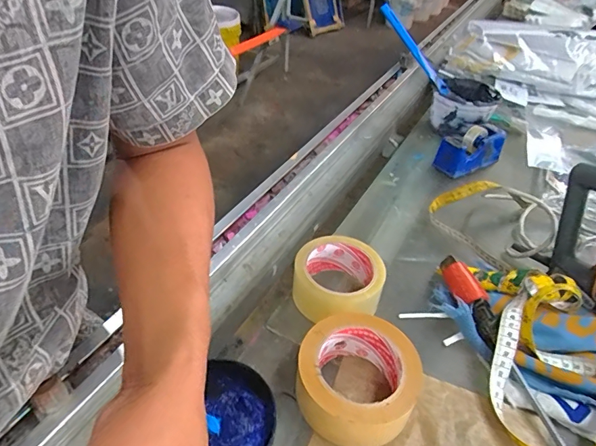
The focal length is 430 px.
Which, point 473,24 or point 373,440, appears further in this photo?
point 473,24

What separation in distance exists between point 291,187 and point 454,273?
0.863 feet

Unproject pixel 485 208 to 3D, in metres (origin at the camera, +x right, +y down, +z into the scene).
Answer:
(0.301, -0.023, 0.685)

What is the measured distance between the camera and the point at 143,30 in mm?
251

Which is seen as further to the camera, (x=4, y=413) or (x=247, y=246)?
(x=247, y=246)

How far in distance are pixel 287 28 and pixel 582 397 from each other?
2628mm

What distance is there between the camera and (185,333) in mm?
242

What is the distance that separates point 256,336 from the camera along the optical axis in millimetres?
468

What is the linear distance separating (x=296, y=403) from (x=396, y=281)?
0.209m

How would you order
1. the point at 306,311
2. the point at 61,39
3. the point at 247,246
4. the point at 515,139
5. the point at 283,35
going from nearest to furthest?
the point at 61,39
the point at 306,311
the point at 247,246
the point at 515,139
the point at 283,35

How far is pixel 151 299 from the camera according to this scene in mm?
265

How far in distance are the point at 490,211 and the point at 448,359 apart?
312 millimetres

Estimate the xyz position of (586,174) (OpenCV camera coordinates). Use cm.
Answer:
(32.9, -5.6, 48.5)

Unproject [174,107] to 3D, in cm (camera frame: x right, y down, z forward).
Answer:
(-8.9, -8.3, 31.0)

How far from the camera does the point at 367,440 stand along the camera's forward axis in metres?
0.367

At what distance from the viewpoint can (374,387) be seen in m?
0.431

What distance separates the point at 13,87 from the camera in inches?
7.63

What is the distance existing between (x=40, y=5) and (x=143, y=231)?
15.2cm

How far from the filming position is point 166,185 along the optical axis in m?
0.321

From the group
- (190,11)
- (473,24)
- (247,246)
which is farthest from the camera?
(473,24)

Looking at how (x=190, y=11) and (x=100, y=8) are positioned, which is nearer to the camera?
(x=100, y=8)

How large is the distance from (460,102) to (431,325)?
0.474 metres

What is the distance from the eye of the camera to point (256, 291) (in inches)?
20.38
